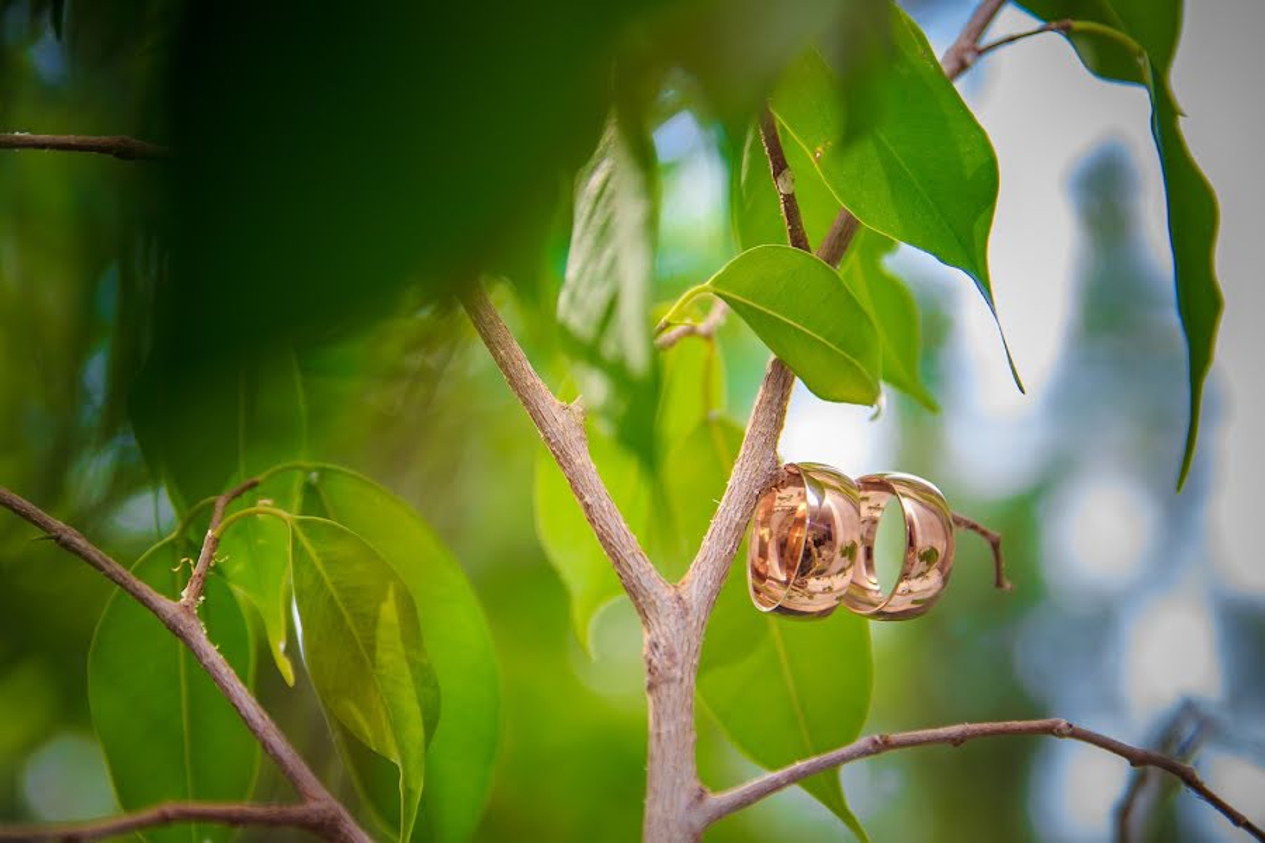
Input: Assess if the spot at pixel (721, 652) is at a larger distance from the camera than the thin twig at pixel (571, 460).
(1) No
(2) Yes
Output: 2
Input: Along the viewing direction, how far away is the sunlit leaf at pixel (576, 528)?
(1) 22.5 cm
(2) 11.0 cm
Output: 1
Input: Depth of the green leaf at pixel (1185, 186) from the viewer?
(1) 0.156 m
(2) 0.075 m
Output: 1
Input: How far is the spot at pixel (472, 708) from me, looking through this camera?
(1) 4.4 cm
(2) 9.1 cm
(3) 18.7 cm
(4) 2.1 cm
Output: 3
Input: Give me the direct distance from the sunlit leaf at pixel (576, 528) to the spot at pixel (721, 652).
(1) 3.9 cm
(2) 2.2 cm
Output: 1
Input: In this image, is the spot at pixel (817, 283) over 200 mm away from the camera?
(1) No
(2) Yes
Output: 1
